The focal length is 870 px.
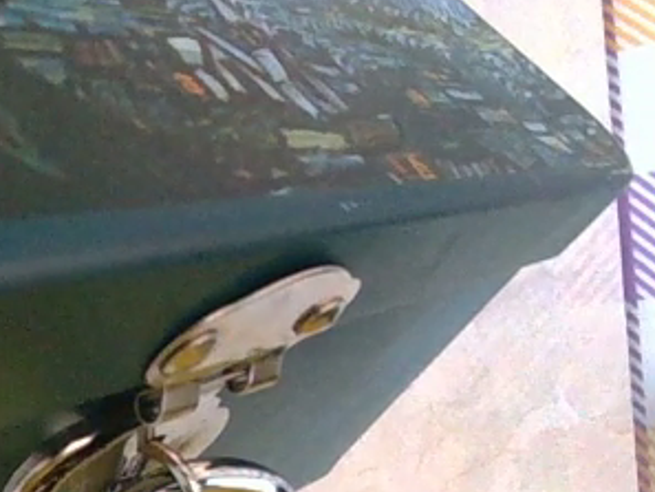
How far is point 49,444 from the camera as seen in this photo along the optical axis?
83 millimetres

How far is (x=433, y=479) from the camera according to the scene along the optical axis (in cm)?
34.8

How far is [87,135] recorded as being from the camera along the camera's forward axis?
0.08 m

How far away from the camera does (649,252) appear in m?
0.64

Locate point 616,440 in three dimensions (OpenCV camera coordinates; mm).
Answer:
(170, 116, 534)

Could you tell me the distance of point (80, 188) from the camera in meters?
0.07

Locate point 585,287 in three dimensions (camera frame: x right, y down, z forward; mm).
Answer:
(144, 25, 516)

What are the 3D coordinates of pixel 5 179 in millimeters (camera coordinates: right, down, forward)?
(-25, -5, 66)

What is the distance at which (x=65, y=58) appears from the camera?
0.09 meters

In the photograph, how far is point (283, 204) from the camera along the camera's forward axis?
88 mm

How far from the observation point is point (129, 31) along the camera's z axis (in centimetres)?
9.7

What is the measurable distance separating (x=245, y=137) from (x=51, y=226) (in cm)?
3.3

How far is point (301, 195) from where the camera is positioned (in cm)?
9.1
